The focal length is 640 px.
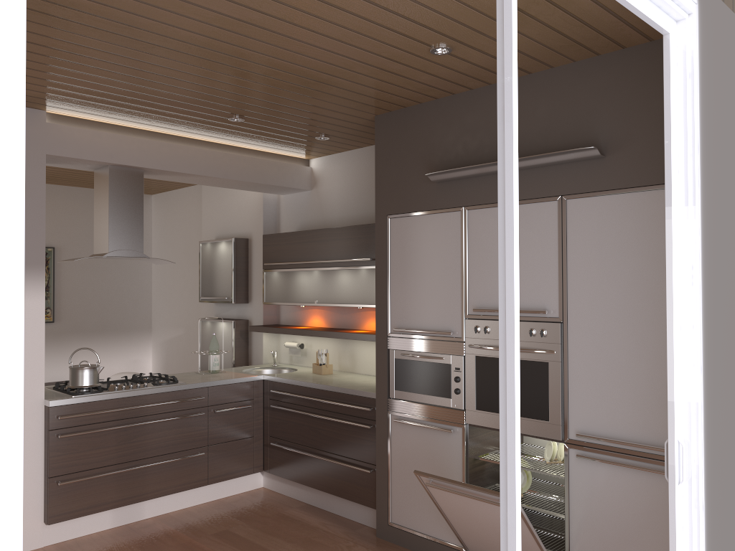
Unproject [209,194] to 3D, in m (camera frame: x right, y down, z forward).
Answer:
(-1.58, -0.82, 6.37)

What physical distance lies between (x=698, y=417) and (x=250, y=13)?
2277mm

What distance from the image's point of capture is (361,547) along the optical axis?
389 centimetres

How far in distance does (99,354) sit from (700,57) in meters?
6.59

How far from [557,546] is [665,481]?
104 cm

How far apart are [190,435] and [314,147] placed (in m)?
2.37

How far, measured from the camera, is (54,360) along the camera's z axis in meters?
6.76

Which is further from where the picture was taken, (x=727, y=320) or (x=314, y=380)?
(x=314, y=380)

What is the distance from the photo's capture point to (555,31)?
276 centimetres

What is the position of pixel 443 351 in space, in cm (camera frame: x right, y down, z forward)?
(44, 44, 370)

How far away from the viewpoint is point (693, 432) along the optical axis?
2.23 meters

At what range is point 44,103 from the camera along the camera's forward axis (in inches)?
150

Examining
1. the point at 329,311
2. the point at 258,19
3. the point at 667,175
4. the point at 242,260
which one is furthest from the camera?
the point at 242,260

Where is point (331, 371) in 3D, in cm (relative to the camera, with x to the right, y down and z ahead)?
(-28, 76, 504)

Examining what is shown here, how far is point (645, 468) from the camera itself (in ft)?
9.35

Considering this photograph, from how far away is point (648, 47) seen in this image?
2883 mm

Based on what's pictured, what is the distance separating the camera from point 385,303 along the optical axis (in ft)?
13.2

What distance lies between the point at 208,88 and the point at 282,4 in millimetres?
1181

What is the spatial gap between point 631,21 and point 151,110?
9.09 feet

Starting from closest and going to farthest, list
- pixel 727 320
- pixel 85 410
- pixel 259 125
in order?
pixel 727 320
pixel 85 410
pixel 259 125

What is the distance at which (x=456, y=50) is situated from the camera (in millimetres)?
2978

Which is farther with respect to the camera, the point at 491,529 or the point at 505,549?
the point at 491,529

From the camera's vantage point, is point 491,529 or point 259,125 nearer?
point 491,529
